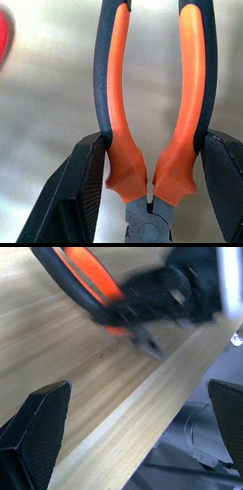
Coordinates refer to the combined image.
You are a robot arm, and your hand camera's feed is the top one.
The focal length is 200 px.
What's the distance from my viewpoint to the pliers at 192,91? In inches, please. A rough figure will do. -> 3
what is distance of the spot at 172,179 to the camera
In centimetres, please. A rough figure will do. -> 9
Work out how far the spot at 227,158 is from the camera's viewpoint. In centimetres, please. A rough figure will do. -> 7
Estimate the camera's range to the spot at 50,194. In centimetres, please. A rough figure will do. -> 6
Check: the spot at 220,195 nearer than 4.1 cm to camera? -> no
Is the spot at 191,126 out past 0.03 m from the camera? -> yes
